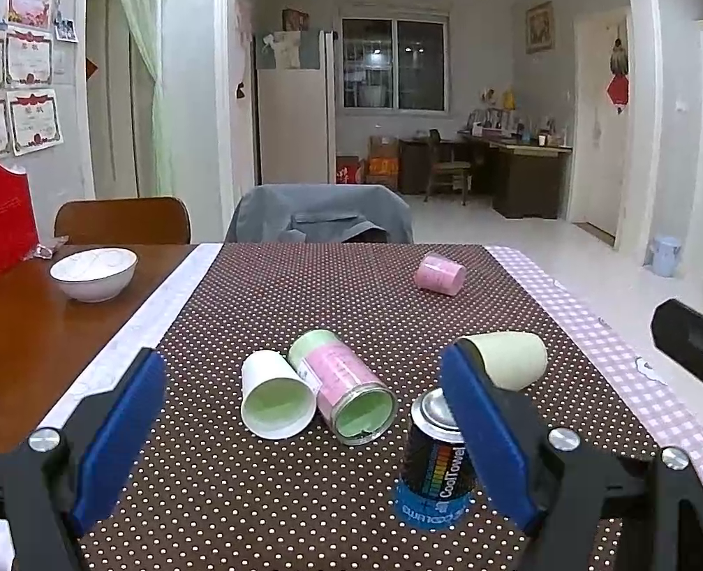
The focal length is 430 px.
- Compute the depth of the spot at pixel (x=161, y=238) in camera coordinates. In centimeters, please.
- 106.0 cm.
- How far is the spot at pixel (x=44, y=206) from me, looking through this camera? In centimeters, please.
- 116.3 cm.
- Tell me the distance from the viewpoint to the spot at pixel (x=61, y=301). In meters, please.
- 0.644 m.
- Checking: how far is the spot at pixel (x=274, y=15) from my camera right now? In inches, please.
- 147.6 in.
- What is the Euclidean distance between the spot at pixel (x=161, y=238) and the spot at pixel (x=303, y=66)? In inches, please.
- 124.1 in.
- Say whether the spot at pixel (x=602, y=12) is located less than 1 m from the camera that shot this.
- No.
